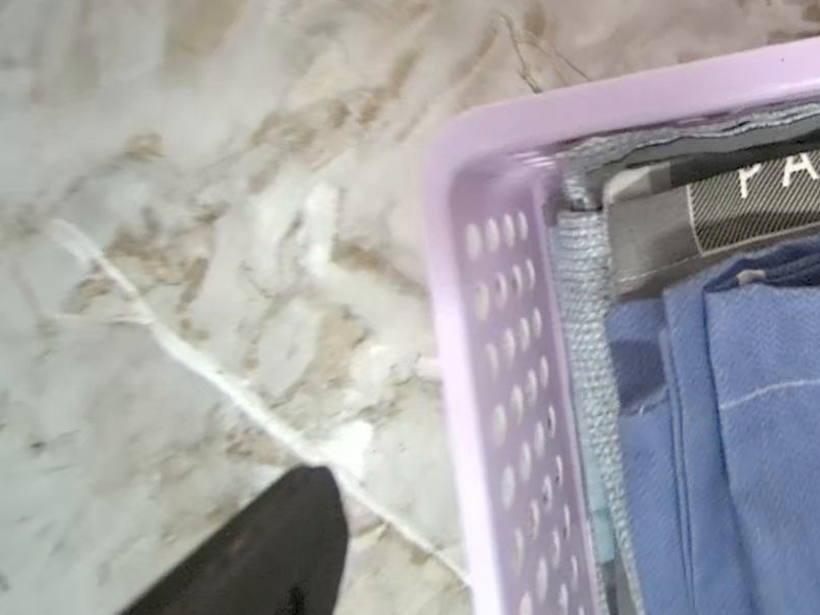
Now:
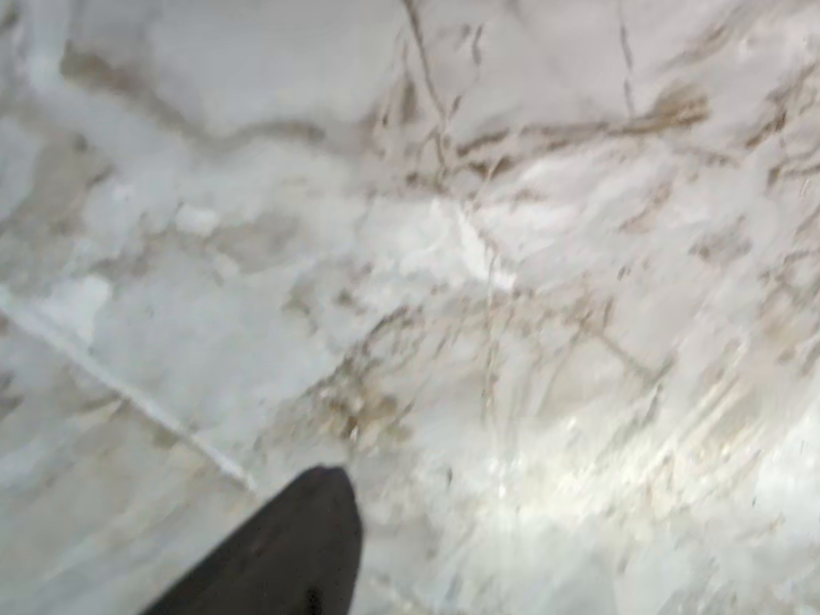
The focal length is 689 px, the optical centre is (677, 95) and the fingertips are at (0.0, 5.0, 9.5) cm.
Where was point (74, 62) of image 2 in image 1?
[339, 250]
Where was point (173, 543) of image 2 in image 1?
out of view
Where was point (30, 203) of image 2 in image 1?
[314, 365]
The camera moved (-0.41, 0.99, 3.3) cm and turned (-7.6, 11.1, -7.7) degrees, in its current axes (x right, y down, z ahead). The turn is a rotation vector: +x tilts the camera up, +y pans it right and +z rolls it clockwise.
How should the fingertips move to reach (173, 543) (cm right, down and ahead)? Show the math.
Same point in image 1: out of view, so can't triangulate
Estimated depth: about 19.9 cm
Right of the camera: about -14.6 cm
Down from the camera: about 12.1 cm
From the fingertips = (right, down, depth) - fingertips = (-14.6, 12.1, 19.9) - (0.0, 5.0, 9.5) = (-14.6, 7.1, 10.4) cm
Between the fingers? no
